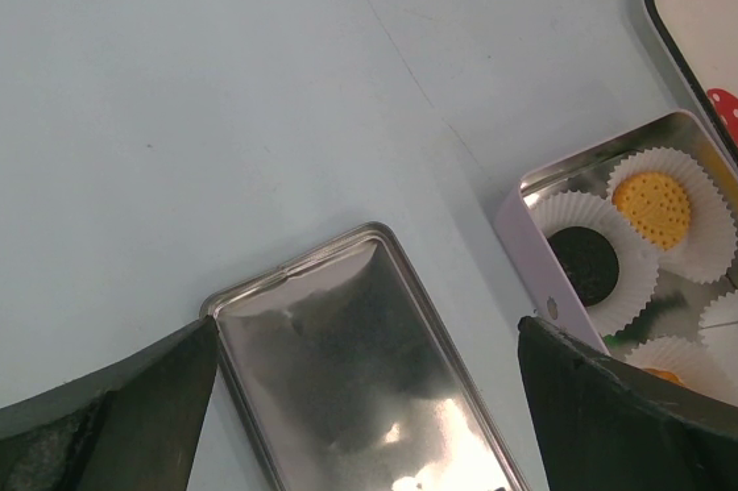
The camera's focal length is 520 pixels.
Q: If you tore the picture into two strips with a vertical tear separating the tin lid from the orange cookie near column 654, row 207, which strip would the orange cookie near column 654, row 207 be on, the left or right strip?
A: right
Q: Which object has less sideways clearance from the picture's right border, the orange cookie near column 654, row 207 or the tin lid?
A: the orange cookie
